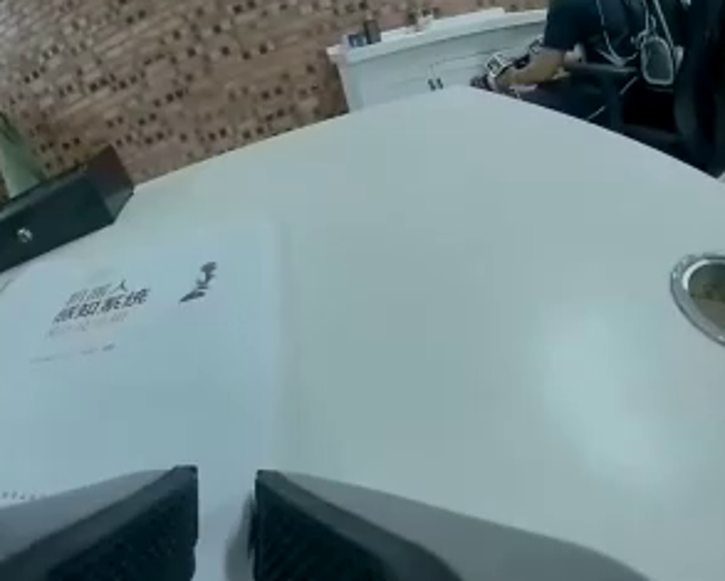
pixel <523, 164> depth value: 0.3 meters
depth of pixel <28, 171>: 1.4 meters
further back: pixel <545, 122> or pixel <251, 102>: pixel <251, 102>
estimated depth of pixel <100, 134>: 1.7 meters
d(pixel <523, 164>, pixel <369, 3>): 2.0 meters
camera depth of pixel <369, 3>: 1.7 meters
